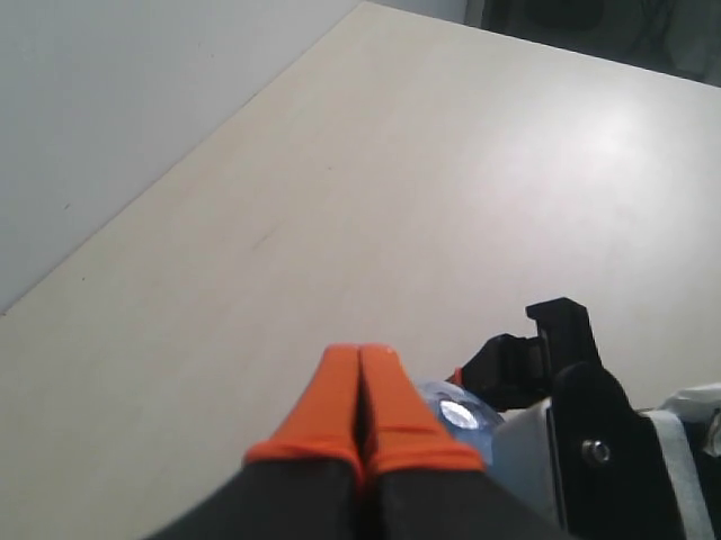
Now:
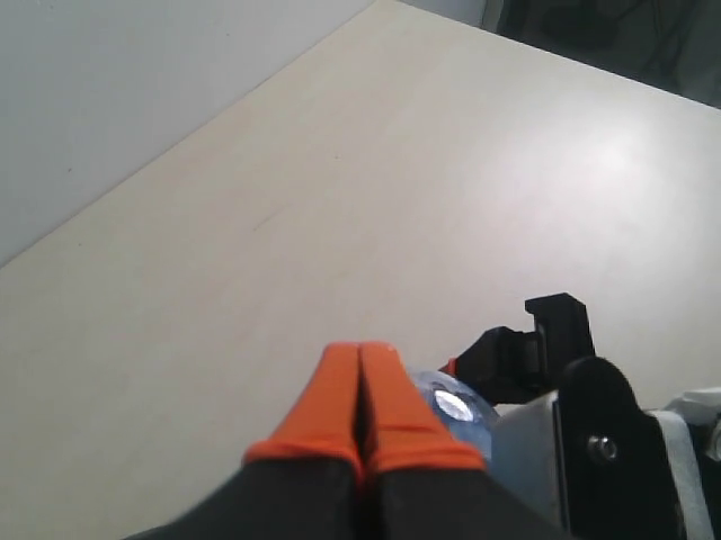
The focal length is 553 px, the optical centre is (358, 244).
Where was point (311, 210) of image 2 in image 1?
[311, 223]
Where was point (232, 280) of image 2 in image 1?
[239, 299]
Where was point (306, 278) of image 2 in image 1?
[311, 291]
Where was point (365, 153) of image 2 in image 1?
[360, 161]
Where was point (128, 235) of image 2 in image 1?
[135, 263]
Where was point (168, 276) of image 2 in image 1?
[176, 300]
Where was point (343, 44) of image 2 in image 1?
[331, 53]
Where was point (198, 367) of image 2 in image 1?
[212, 387]
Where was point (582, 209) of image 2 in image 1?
[581, 198]
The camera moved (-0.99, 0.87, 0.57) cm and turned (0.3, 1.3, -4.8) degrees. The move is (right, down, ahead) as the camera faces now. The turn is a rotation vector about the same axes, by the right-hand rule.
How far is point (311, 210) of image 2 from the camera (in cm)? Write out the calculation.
In image 1: (311, 223)
Lens distortion: small
Corrected for the turn = (311, 223) rotated by (-0.3, -1.3, 4.8) degrees = (300, 221)
Shift in x = 300 − 311 = -11 px
Pixels from centre = 300 − 358 = -58 px
Depth = (focal length × move right − pixels from centre × move ahead) ÷ shift = (553 × (-0.99) − (-58) × 0.57) ÷ (-11) = (-547.47 − (-33.06)) ÷ (-11) = -514.41 ÷ (-11) = 46.8 cm
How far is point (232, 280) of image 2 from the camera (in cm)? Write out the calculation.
In image 1: (239, 299)
Lens distortion: small
Corrected for the turn = (239, 299) rotated by (-0.3, -1.3, 4.8) degrees = (221, 291)
Shift in x = 221 − 232 = -11 px
Pixels from centre = 221 − 358 = -137 px
Depth = (focal length × move right − pixels from centre × move ahead) ÷ shift = (553 × (-0.99) − (-137) × 0.57) ÷ (-11) = (-547.47 − (-78.09)) ÷ (-11) = -469.38 ÷ (-11) = 42.7 cm
